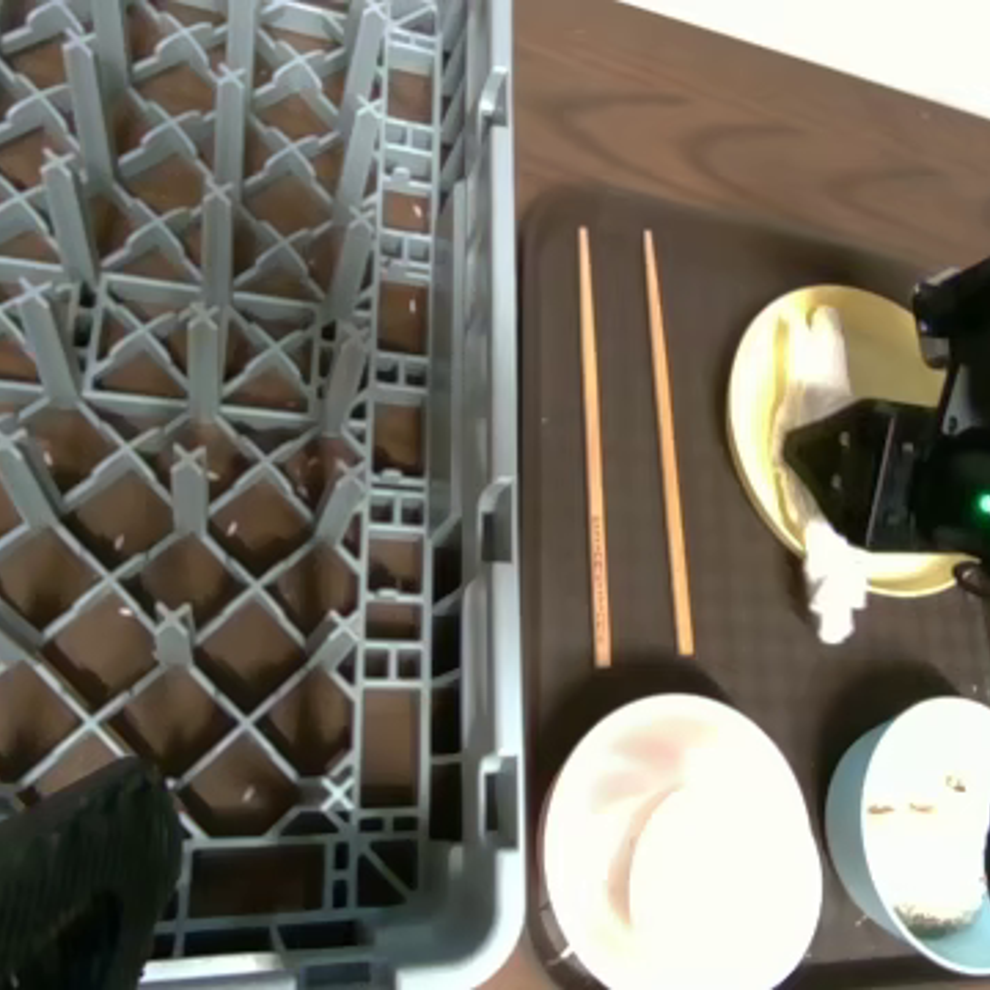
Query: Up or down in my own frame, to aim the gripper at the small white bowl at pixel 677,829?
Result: You'd move down.
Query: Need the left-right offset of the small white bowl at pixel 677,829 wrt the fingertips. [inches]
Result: Maybe 2 inches to the right.
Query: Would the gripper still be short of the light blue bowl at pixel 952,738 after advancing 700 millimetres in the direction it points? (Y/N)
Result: N
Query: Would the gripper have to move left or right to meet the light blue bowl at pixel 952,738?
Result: My answer: right.
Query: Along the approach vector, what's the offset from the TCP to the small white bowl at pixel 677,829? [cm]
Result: Estimated 22 centimetres.
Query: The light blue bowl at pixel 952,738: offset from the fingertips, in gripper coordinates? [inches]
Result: The gripper should go 8 inches to the right, 9 inches down and 11 inches forward.
